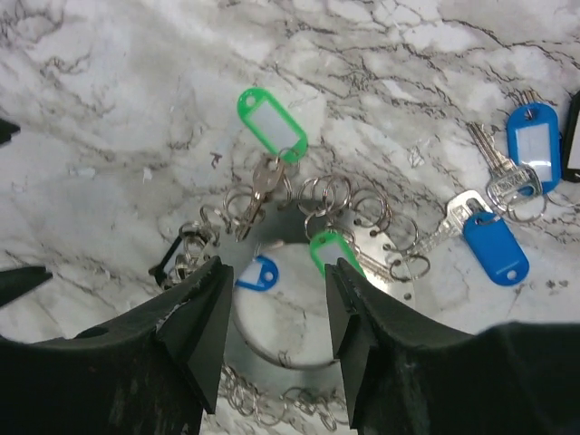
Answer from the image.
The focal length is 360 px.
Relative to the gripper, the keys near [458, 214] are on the right.
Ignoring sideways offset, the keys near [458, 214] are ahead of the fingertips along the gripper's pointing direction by 2 in.
